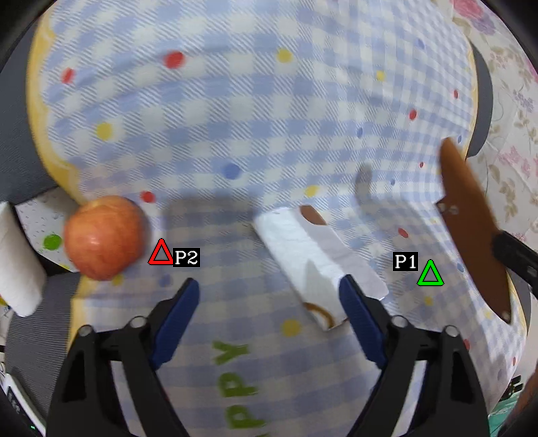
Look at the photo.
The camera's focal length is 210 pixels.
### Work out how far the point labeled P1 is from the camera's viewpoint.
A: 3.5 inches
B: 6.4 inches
B: 6.4 inches

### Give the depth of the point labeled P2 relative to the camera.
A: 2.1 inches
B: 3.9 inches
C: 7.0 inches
C: 7.0 inches

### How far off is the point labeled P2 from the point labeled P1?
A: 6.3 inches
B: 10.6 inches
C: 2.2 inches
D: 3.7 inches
B: 10.6 inches

